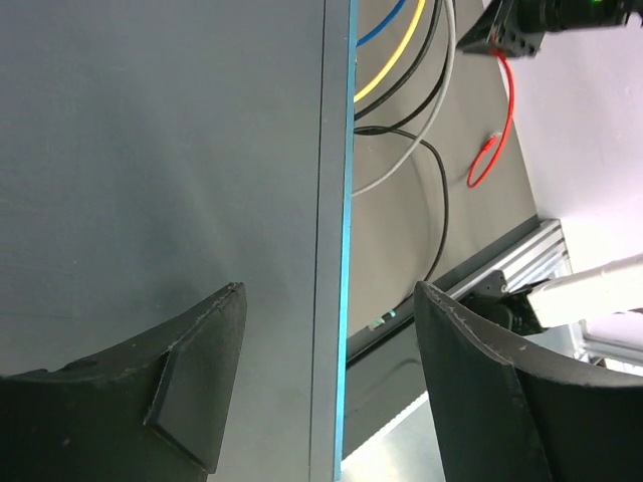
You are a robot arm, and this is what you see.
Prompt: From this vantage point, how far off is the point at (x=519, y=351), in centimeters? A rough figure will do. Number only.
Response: 8

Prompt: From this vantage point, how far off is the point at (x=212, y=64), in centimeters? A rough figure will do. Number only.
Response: 17

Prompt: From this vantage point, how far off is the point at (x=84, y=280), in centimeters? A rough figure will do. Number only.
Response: 14

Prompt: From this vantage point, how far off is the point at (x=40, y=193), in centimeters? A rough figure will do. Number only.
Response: 14

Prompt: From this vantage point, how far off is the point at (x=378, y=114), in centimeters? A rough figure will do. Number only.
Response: 59

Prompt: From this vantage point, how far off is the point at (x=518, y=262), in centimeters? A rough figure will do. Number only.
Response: 77

